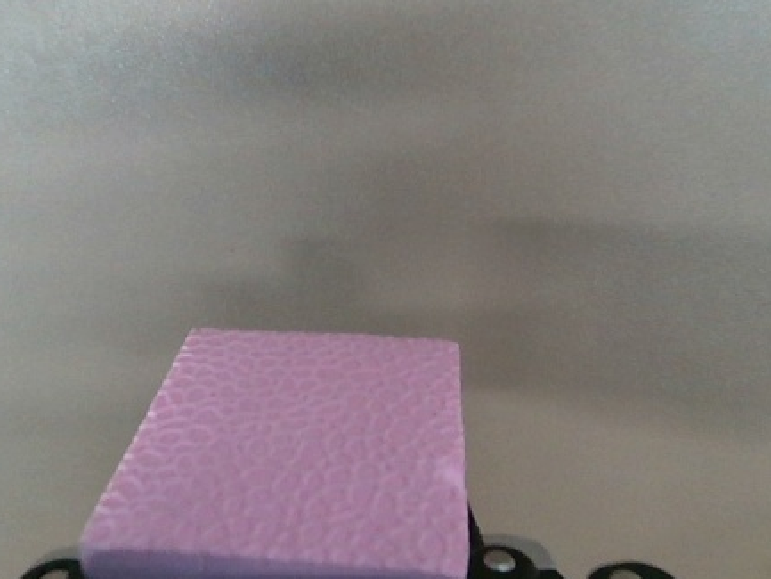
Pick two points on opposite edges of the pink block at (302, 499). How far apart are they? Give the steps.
Actual span ≈ 6.1 cm
Edges: (100, 499), (465, 499)
Span in the image = 465 − 100 = 365 px
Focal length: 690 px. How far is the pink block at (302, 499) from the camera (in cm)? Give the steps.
Distance from the camera = focal length × actual span / span in the image = 690 × 6.1 / 365 = 11.5 cm
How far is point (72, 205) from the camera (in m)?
0.264
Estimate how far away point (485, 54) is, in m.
0.202
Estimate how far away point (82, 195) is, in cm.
26.0
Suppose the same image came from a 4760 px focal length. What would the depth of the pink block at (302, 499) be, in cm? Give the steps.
Distance from the camera = focal length × actual span / span in the image = 4760 × 6.1 / 365 = 79.6 cm
